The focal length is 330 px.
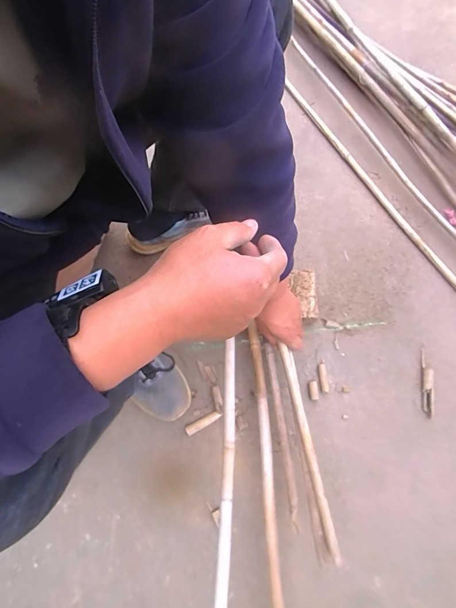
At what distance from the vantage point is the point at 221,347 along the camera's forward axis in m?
0.728

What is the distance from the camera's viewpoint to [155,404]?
0.653 m

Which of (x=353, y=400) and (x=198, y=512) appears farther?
(x=353, y=400)

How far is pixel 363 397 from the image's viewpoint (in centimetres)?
69.7

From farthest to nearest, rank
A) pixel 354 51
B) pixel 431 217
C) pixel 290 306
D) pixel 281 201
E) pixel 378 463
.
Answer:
pixel 354 51 > pixel 431 217 > pixel 378 463 > pixel 290 306 > pixel 281 201

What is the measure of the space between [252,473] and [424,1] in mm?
1525

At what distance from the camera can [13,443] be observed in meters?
0.202

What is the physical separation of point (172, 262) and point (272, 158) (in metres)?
0.176

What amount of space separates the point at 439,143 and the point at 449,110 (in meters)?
0.120

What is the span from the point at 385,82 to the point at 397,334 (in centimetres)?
66.5

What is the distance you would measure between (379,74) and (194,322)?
97.4 centimetres

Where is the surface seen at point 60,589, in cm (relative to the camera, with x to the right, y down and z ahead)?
(-30.0, 51.1, 59.9)

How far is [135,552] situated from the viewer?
61.5 centimetres

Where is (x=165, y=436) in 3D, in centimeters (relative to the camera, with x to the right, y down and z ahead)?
(-12.7, 27.0, 68.3)

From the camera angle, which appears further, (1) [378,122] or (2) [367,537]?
(1) [378,122]

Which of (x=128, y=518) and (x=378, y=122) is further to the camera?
(x=378, y=122)

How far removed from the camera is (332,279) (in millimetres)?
787

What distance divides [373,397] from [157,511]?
1.576 feet

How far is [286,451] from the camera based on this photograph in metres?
0.585

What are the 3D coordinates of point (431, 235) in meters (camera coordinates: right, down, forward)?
(0.496, -0.167, 0.816)

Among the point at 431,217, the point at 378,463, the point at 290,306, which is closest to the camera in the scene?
the point at 290,306

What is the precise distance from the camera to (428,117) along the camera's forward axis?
32.34 inches

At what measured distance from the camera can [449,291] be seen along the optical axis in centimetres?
76.6
